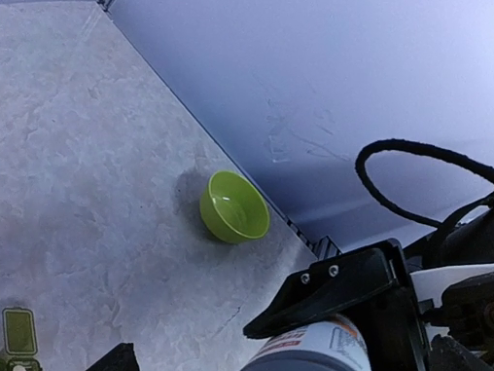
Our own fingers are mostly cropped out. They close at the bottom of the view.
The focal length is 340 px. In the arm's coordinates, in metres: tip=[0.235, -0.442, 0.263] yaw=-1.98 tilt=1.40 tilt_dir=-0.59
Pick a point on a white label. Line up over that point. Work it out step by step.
White label: at (335, 341)
Going straight down, the gripper lands at: (284, 363)
Offset right in the picture ~ 0.026 m
Offset up in the picture ~ 0.016 m
Picture right, in the arm's axes = (cos(yaw), sin(yaw)) = (cos(-1.98), sin(-1.98)) = (-0.398, -0.917)
Picture up, in the arm's axes = (-sin(yaw), cos(yaw)) = (0.917, -0.398)
Move = offset right * picture right + offset up * picture up = 0.026 * (-0.398, -0.917) + 0.016 * (0.917, -0.398) = (0.004, -0.030) m
New position = tip + move = (0.235, -0.442) + (0.004, -0.030) = (0.239, -0.472) m
Distance to move = sqrt(0.004**2 + (-0.030)**2) = 0.030 m
Lined up before the move (within 0.02 m)? 0.030 >= 0.02, so no
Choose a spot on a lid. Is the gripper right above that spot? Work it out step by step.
Lid: at (20, 341)
Going straight down, the gripper lands at: (284, 363)
Offset right in the picture ~ -0.064 m
Offset up in the picture ~ 0.042 m
Picture right, in the arm's axes = (cos(yaw), sin(yaw)) = (cos(-1.98), sin(-1.98)) = (-0.398, -0.917)
Picture up, in the arm's axes = (-sin(yaw), cos(yaw)) = (0.917, -0.398)
Move = offset right * picture right + offset up * picture up = -0.064 * (-0.398, -0.917) + 0.042 * (0.917, -0.398) = (0.064, 0.042) m
New position = tip + move = (0.235, -0.442) + (0.064, 0.042) = (0.299, -0.400) m
Distance to move = sqrt(0.064**2 + 0.042**2) = 0.077 m
Lined up (within 0.02 m)? 0.077 >= 0.02, so no
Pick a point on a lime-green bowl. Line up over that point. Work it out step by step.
Lime-green bowl: at (234, 209)
Going straight down, the gripper lands at: (284, 363)
Offset right in the picture ~ 0.134 m (measured parallel to the ground, though from here the point appears left of the landing spot)
Offset up in the picture ~ 0.346 m
Picture right, in the arm's axes = (cos(yaw), sin(yaw)) = (cos(-1.98), sin(-1.98)) = (-0.398, -0.917)
Picture up, in the arm's axes = (-sin(yaw), cos(yaw)) = (0.917, -0.398)
Move = offset right * picture right + offset up * picture up = 0.134 * (-0.398, -0.917) + 0.346 * (0.917, -0.398) = (0.264, -0.261) m
New position = tip + move = (0.235, -0.442) + (0.264, -0.261) = (0.499, -0.703) m
Distance to move = sqrt(0.264**2 + (-0.261)**2) = 0.371 m
Lined up before the move (within 0.02 m)? 0.371 >= 0.02, so no
